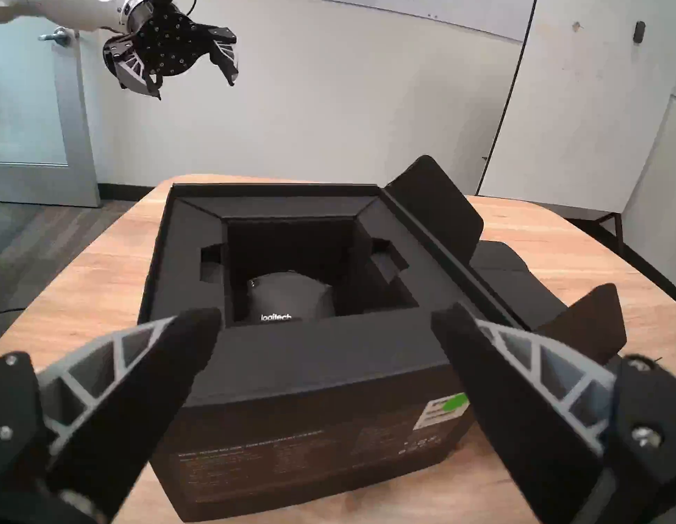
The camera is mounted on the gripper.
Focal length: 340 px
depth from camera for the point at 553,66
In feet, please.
5 ft.
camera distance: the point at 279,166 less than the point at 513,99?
No.
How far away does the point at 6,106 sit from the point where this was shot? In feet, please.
5 ft.
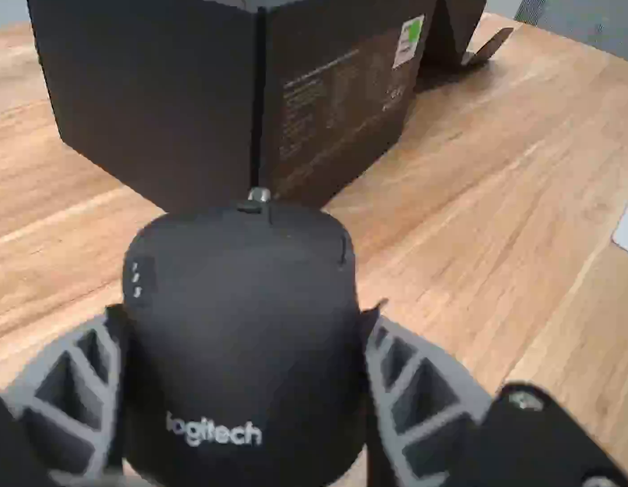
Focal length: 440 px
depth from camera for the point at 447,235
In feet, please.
1 ft.
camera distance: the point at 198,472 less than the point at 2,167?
Yes.
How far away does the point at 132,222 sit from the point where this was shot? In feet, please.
1 ft.
